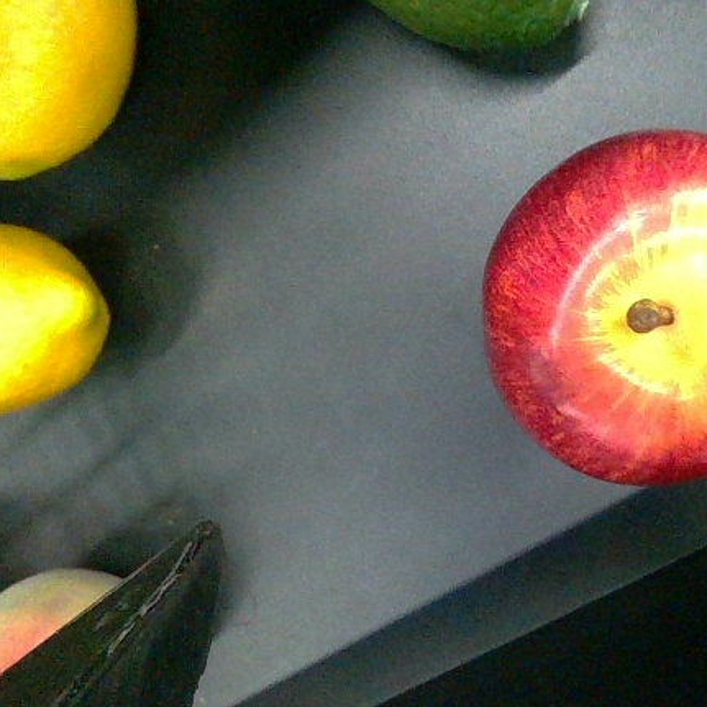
Sideways move to line up with the rounder yellow fruit, please. (in cm)
12.1 centimetres left.

Moving forward 7 centimetres along where it's aimed, does the hand stay short of the peach? (Y/N)
Y.

To get the rounder yellow fruit straight ahead of the gripper, up or down in its camera view?
Up.

aim check on the red apple, tolerance 3 centimetres
(Y/N)
N.

